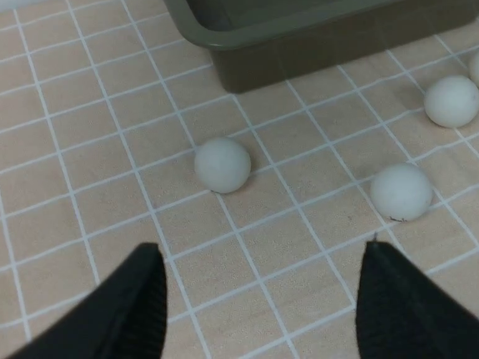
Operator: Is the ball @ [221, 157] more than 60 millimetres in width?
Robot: no
